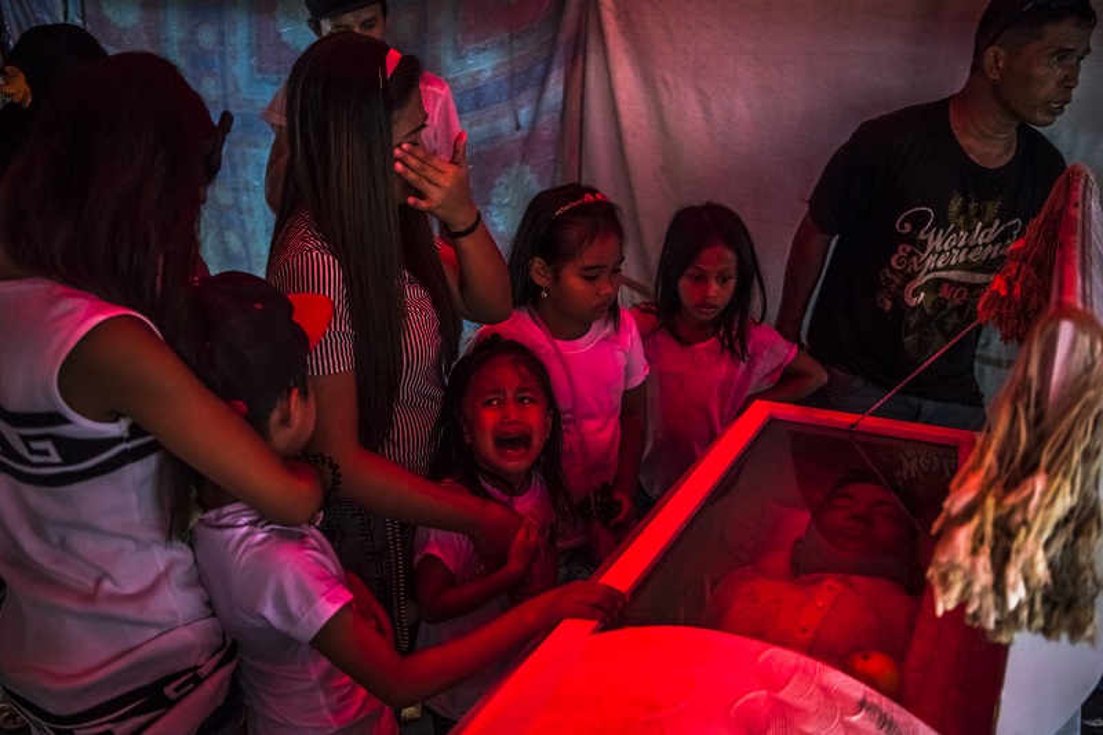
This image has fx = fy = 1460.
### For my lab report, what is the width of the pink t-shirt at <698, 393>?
37 cm

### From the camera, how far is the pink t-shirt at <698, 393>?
273 cm

